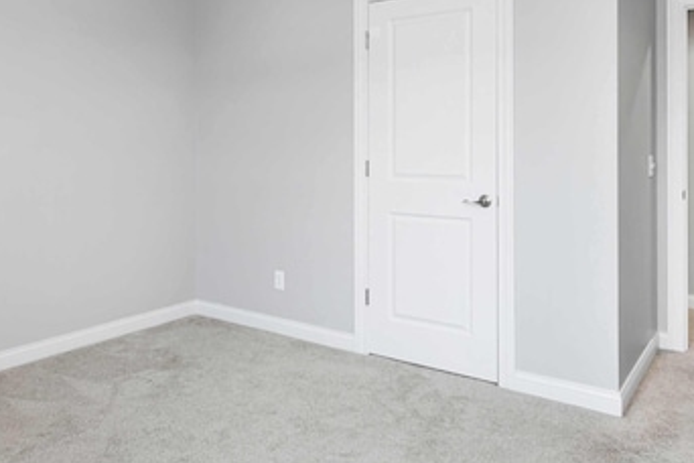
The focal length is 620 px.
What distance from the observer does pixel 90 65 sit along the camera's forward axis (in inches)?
140

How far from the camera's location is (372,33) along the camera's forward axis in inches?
135

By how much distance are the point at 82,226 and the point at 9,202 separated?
18.4 inches

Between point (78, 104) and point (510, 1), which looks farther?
point (78, 104)

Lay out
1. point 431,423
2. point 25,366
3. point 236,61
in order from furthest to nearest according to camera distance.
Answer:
1. point 236,61
2. point 25,366
3. point 431,423

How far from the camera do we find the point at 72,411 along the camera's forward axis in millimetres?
2856

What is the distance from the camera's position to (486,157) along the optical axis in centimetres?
315

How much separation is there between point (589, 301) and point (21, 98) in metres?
3.07

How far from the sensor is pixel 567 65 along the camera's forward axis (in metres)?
2.87

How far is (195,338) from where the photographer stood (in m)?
3.90

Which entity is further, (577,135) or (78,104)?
(78,104)

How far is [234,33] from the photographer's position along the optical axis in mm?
4025

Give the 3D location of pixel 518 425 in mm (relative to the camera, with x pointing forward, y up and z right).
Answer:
(2802, -805, 720)

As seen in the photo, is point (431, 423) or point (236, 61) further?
point (236, 61)

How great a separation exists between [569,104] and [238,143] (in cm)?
213

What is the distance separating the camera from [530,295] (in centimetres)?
310

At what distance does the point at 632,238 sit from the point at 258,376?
199cm

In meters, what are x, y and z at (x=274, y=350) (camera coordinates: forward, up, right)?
(3.70, -0.67, -0.43)

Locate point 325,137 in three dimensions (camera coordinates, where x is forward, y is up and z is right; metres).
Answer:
(3.72, 0.58, -0.13)

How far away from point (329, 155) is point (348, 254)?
601 millimetres

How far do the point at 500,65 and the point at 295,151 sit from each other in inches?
54.8

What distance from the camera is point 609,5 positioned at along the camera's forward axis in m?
2.73

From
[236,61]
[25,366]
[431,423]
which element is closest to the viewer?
[431,423]
